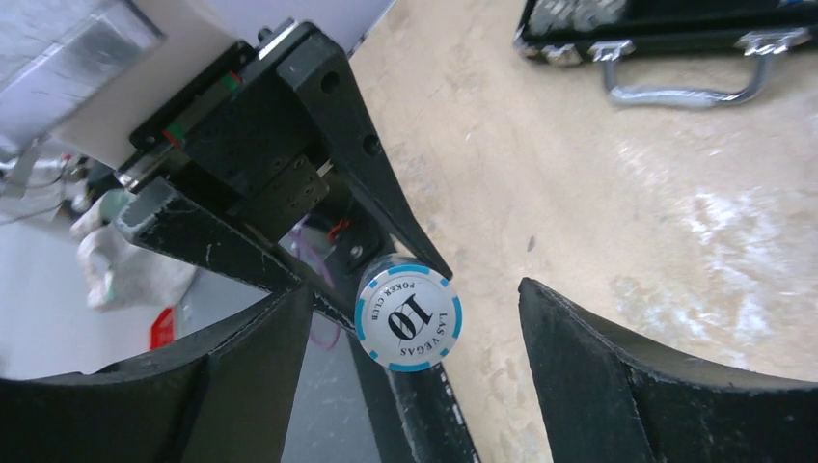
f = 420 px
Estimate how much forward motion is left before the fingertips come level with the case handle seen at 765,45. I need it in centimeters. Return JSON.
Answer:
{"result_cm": 19.0}
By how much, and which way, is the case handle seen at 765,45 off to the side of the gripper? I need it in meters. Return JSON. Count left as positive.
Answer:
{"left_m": -0.228}
